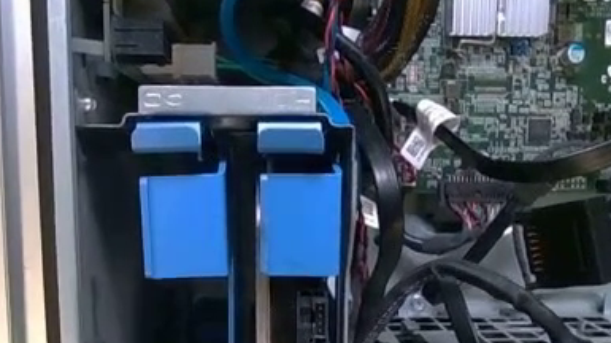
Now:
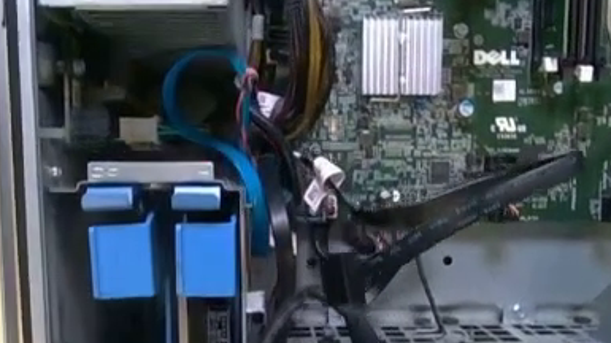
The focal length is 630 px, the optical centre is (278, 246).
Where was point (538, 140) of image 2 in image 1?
out of view
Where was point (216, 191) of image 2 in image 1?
[318, 128]
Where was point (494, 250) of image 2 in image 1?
hidden
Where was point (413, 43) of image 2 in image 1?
out of view
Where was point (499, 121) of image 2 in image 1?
out of view
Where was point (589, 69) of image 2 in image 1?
out of view
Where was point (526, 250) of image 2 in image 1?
out of view
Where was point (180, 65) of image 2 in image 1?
out of view
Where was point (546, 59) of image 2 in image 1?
out of view
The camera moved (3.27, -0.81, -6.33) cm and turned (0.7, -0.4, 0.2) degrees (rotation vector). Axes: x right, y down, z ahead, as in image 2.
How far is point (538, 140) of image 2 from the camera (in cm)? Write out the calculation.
In image 1: out of view, so can't triangulate
Estimated depth ≈ 35.7 cm
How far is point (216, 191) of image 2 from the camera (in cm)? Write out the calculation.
In image 1: (318, 128)
Lens distortion: small
Without the rotation = (318, 128) rotated by (-0.7, 0.4, -0.2) degrees = (322, 136)
Disparity in x = 322 − 216 = 106 px
Pixels from centre = 322 − 278 = 44 px
Depth = (focal length × move right − pixels from centre × move ahead) / disparity = (630 × 3.27 − 44 × (-6.33)) / 106 = (2060.1 − (-278.52)) / 106 = 2338.62 / 106 = 22.1 cm
